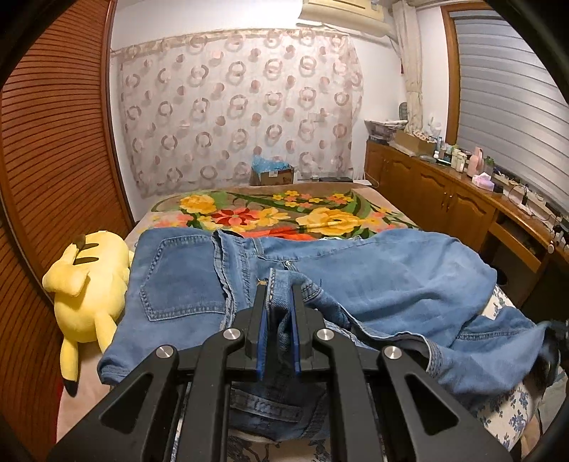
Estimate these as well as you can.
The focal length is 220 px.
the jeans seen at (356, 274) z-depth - 30.1 cm
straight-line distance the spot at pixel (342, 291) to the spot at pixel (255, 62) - 195.2 cm
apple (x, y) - not in this picture
